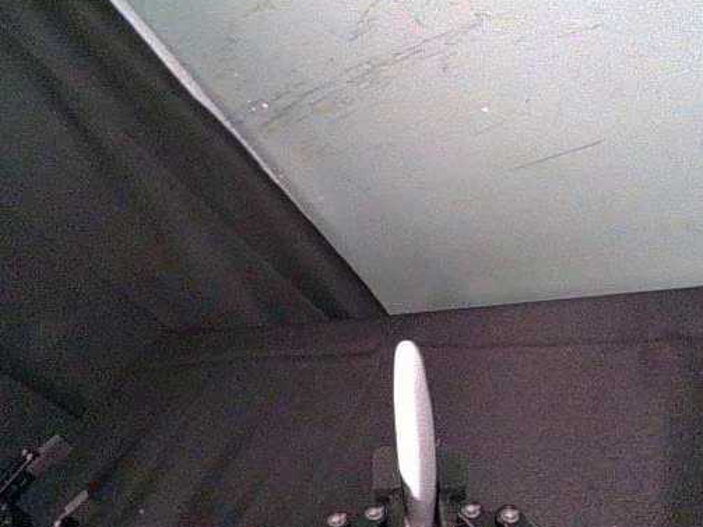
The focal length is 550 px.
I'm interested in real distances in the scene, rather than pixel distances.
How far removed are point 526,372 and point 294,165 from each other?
0.647m

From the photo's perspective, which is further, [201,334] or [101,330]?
[101,330]

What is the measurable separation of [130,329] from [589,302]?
31.12 inches

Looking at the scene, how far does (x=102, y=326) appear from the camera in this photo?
920mm

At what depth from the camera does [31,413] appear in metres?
0.862

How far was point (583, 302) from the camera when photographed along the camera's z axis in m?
0.372

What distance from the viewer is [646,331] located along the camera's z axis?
1.063ft

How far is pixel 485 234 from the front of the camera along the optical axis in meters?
0.826

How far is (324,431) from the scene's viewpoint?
0.465 meters

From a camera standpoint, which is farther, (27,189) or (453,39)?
(27,189)

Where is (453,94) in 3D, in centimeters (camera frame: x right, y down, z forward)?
(12.8, -21.2, 68.0)

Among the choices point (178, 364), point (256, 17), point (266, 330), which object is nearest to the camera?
point (266, 330)

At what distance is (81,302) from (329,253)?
0.414m

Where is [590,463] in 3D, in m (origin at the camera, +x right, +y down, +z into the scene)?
(0.131, 0.110, 0.296)

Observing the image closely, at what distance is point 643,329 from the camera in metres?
0.327

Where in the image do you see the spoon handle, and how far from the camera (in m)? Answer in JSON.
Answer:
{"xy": [411, 432], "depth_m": 0.146}

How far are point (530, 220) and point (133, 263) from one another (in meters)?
0.635

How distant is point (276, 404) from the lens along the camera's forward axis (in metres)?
0.541
